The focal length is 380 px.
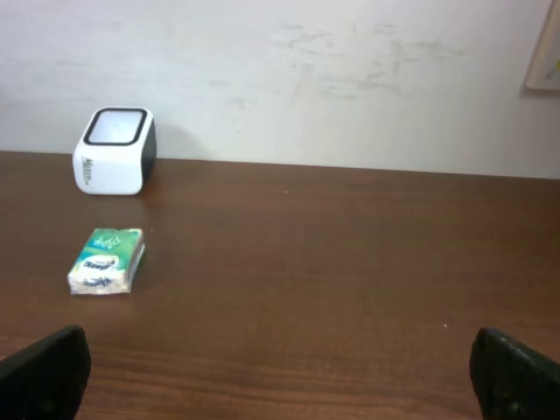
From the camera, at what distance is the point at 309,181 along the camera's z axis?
57.7cm

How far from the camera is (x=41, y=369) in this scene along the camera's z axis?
0.077m

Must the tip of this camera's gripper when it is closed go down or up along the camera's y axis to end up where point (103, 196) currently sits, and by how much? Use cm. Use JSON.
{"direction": "up", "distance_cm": 5.3}

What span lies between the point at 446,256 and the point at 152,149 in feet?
1.413

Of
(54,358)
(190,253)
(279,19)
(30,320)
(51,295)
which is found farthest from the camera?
(279,19)

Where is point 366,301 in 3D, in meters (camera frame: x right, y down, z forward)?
(0.082, 0.086, 0.356)

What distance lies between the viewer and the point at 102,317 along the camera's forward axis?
32.4 centimetres

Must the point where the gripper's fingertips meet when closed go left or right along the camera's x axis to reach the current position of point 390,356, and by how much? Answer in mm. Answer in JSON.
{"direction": "right", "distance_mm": 89}

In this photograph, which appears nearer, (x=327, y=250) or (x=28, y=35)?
(x=327, y=250)

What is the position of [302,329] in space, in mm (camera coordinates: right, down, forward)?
(19, 102, 323)

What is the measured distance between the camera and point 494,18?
20.13 inches

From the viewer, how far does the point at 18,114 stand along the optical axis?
61.0cm

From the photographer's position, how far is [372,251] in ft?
1.400

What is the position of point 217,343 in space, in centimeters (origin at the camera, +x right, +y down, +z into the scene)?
(-5.1, 10.8, 30.7)

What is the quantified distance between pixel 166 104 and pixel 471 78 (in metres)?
0.462

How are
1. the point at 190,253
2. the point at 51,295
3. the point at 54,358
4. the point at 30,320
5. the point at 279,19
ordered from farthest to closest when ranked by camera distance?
the point at 279,19, the point at 190,253, the point at 51,295, the point at 30,320, the point at 54,358

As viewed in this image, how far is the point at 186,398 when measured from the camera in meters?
0.263

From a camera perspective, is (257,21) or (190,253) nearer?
(190,253)

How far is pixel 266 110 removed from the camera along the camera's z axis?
1.937 feet

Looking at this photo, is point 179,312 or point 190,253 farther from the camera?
point 190,253

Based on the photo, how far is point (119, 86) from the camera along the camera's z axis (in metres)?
0.581

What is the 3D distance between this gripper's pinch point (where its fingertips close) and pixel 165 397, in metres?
0.210

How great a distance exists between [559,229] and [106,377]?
53.8cm

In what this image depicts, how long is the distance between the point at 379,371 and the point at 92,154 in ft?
1.401

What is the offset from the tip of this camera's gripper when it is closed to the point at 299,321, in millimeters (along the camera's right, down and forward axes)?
(18, 63, 236)

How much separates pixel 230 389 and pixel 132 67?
0.492 metres

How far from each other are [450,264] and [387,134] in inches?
10.24
